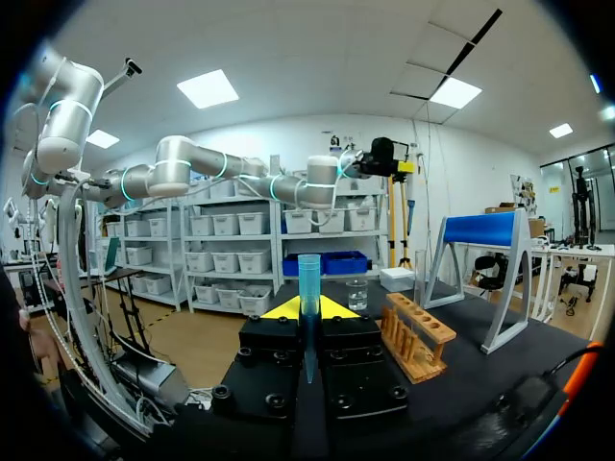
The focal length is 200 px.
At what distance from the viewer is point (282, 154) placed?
8.550 ft

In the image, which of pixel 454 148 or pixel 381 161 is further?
pixel 454 148

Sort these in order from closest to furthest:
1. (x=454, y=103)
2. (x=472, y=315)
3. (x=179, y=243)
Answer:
(x=472, y=315), (x=454, y=103), (x=179, y=243)

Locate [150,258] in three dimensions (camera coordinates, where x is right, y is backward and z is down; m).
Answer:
(-2.521, -2.399, 0.537)

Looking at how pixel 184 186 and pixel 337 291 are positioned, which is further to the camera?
pixel 337 291

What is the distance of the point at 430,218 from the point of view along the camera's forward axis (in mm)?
2545

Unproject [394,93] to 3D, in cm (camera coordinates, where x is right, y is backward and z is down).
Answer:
(104.3, -201.5, -165.1)

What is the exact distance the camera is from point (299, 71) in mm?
1696

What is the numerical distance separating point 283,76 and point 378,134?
1.536 meters

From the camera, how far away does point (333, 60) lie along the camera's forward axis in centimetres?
152.8

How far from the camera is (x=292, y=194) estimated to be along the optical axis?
0.690m

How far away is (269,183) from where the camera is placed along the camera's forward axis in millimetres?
720

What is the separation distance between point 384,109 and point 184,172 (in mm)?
2802

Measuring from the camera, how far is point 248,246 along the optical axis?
2.524 meters

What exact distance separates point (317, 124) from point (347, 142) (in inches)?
19.53

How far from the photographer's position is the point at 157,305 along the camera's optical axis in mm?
2052

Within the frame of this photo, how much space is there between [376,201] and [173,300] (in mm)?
2904

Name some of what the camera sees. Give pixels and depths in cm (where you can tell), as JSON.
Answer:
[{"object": "rack", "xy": [417, 335]}, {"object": "tip box", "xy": [396, 279], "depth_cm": 68.7}, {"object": "beaker", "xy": [358, 292]}]
